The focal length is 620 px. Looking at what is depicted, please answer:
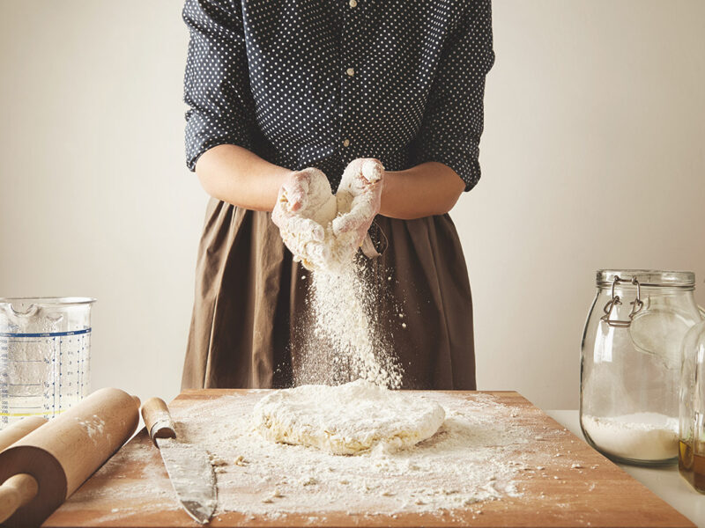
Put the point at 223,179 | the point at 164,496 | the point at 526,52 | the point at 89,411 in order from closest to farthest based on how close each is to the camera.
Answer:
the point at 164,496 → the point at 89,411 → the point at 223,179 → the point at 526,52

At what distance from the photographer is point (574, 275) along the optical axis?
7.63 feet

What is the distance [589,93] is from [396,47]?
126 centimetres

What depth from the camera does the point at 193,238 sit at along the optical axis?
7.38 ft

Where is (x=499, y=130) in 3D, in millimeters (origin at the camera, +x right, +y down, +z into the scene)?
(533, -485, 2254)

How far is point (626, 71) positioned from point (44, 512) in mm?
2270

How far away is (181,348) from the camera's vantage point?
90.1 inches

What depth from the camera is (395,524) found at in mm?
581

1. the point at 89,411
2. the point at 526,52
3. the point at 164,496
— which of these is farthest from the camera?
the point at 526,52

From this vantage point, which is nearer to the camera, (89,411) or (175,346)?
(89,411)

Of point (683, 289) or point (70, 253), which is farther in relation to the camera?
point (70, 253)

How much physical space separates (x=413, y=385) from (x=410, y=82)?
62 cm

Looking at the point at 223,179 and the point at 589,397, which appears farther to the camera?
the point at 223,179

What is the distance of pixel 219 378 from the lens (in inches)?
49.6

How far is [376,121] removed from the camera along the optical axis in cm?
125

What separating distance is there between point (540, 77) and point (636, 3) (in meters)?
0.42

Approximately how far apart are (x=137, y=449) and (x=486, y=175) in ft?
5.77

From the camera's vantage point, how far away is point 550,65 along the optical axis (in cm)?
223

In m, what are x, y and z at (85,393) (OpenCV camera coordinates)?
(-0.40, 0.20, 0.94)

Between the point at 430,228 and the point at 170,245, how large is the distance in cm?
121

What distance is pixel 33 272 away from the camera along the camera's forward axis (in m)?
2.23

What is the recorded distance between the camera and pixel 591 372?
2.70ft

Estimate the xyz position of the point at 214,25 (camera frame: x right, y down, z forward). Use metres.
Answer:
(-0.27, -0.47, 1.22)
